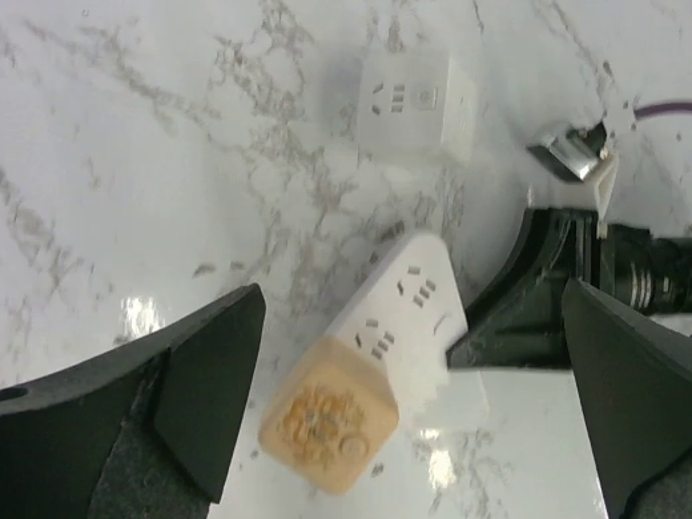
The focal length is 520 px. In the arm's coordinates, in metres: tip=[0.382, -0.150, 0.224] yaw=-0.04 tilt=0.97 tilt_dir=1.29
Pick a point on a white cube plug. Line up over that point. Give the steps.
White cube plug: at (413, 108)
Where the gripper would land: (310, 272)
Error right in the image: about 0.049 m
Error up in the image: about 0.097 m
Image right, in the arm's axes = (cos(yaw), sin(yaw)) = (cos(-0.04), sin(-0.04)) = (0.999, -0.040)
Image up, in the arm's axes = (-sin(yaw), cos(yaw)) = (0.040, 0.999)
Move = error right * image right + error up * image up = 0.049 * (0.999, -0.040) + 0.097 * (0.040, 0.999) = (0.053, 0.095) m
Goal = tip + move = (0.382, -0.150) + (0.053, 0.095) = (0.435, -0.055) m
Distance to move = sqrt(0.053^2 + 0.095^2) = 0.109 m
Already lined up (within 0.02 m)? 0.109 >= 0.02, so no
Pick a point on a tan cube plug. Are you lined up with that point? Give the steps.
Tan cube plug: at (329, 422)
Where the gripper would land: (310, 272)
Error right in the image: about -0.002 m
Error up in the image: about -0.073 m
Image right, in the arm's axes = (cos(yaw), sin(yaw)) = (cos(-0.04), sin(-0.04)) = (0.999, -0.040)
Image up, in the arm's axes = (-sin(yaw), cos(yaw)) = (0.040, 0.999)
Move = error right * image right + error up * image up = -0.002 * (0.999, -0.040) + (-0.073) * (0.040, 0.999) = (-0.005, -0.073) m
Goal = tip + move = (0.382, -0.150) + (-0.005, -0.073) = (0.377, -0.223) m
Distance to move = sqrt((-0.005)^2 + (-0.073)^2) = 0.073 m
Lined up (within 0.02 m)? 0.073 >= 0.02, so no
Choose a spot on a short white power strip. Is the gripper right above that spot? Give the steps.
Short white power strip: at (423, 288)
Where the gripper would land: (310, 272)
Error right in the image: about 0.063 m
Error up in the image: about -0.008 m
Image right, in the arm's axes = (cos(yaw), sin(yaw)) = (cos(-0.04), sin(-0.04)) = (0.999, -0.040)
Image up, in the arm's axes = (-sin(yaw), cos(yaw)) = (0.040, 0.999)
Move = error right * image right + error up * image up = 0.063 * (0.999, -0.040) + (-0.008) * (0.040, 0.999) = (0.063, -0.011) m
Goal = tip + move = (0.382, -0.150) + (0.063, -0.011) = (0.445, -0.161) m
Distance to move = sqrt(0.063^2 + (-0.011)^2) = 0.064 m
Lined up (within 0.02 m)? 0.064 >= 0.02, so no
